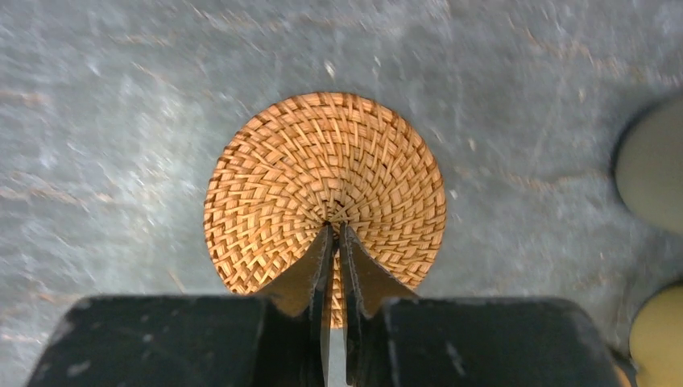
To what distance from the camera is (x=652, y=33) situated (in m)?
0.160

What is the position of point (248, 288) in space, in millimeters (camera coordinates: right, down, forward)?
(-41, 42, 155)

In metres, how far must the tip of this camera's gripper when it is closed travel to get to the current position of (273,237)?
0.028

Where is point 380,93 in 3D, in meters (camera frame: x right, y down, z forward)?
(0.018, -0.044, 0.150)

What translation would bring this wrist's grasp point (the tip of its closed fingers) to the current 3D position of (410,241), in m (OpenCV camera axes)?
(0.034, 0.005, 0.010)

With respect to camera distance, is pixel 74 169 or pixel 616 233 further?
pixel 616 233

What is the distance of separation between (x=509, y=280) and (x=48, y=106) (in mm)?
219

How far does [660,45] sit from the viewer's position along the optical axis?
0.162 m

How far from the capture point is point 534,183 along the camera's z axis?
0.168 metres

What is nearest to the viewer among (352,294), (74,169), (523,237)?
(352,294)

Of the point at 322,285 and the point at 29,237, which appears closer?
the point at 322,285

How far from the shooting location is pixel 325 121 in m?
0.145

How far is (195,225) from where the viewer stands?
0.497 feet

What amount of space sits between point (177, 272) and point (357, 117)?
0.105m

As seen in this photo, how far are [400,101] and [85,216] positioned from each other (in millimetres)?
142

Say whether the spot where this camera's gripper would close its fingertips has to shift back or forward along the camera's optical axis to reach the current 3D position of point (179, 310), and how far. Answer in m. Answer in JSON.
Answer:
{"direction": "back", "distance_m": 0.116}

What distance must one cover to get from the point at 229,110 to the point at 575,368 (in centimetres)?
14.1

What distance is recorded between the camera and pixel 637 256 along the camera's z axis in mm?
184

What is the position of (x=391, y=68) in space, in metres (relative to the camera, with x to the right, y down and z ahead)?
(0.022, -0.054, 0.148)

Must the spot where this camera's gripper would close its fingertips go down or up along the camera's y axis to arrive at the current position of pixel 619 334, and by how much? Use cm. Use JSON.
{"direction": "down", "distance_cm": 6.2}

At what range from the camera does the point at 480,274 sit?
0.174 metres

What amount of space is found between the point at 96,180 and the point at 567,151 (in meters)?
0.212

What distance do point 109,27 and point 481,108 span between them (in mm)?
156

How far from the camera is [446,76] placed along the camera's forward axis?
152 millimetres

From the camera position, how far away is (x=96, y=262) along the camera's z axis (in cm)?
15.0

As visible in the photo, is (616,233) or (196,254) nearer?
(196,254)

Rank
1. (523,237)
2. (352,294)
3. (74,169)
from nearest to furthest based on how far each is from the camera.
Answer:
(352,294), (74,169), (523,237)
